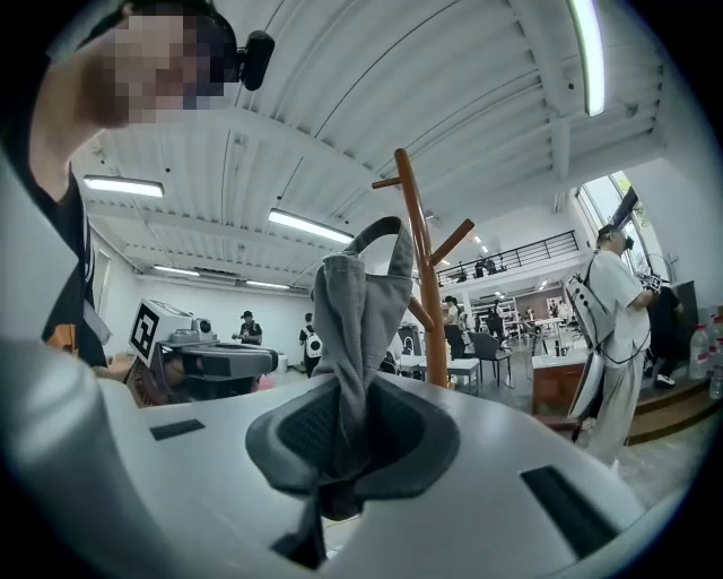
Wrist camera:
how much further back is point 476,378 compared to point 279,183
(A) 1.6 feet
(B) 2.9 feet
A
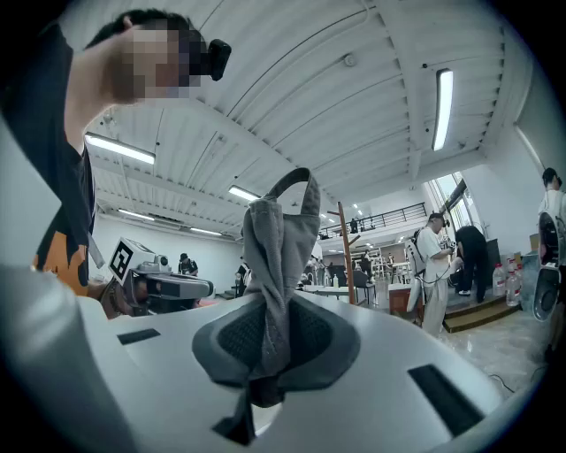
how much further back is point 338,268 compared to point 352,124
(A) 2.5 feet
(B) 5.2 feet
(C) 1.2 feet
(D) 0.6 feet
B
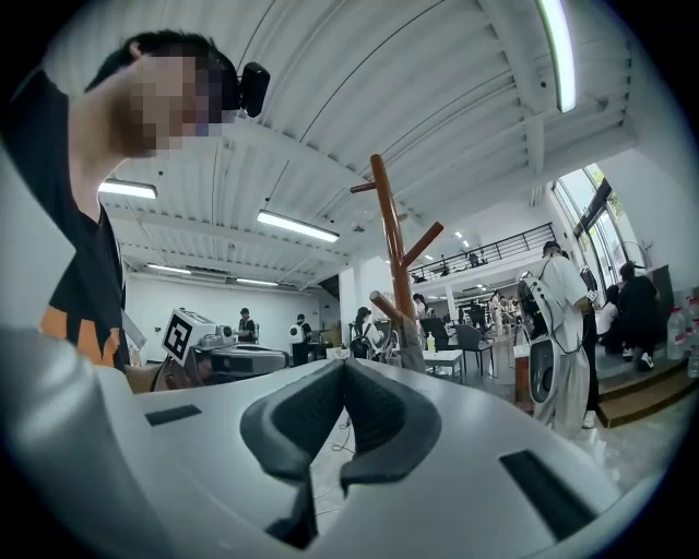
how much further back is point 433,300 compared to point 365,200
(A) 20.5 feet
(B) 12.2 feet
B
